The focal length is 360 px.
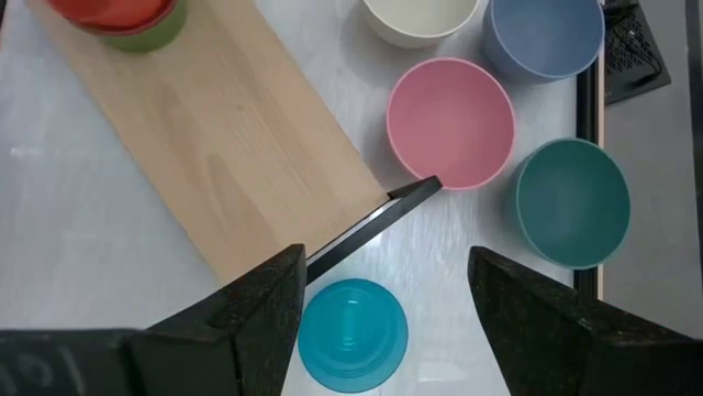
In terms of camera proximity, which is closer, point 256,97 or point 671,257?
point 256,97

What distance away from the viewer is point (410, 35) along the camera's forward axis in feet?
1.335

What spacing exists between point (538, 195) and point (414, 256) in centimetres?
18.8

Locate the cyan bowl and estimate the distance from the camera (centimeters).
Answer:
(352,329), 42.7 centimeters

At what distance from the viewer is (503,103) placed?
417mm

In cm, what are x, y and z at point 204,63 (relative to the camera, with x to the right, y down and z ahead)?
(-16.3, -14.9, 38.4)

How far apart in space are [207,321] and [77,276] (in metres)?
0.433

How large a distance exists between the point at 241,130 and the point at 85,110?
185 mm

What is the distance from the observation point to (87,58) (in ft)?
1.192

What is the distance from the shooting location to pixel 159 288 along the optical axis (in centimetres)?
39.8

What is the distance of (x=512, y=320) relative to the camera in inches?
3.19

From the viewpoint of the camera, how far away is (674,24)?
72.61 inches

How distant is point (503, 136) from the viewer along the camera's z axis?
1.367 feet

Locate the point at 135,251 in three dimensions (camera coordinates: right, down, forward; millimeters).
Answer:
(-247, 58, 397)

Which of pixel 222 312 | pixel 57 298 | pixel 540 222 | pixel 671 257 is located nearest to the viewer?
pixel 222 312

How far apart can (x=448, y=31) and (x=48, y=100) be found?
458 mm

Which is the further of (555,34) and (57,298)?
(555,34)

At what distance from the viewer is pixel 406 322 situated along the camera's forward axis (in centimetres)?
41.3
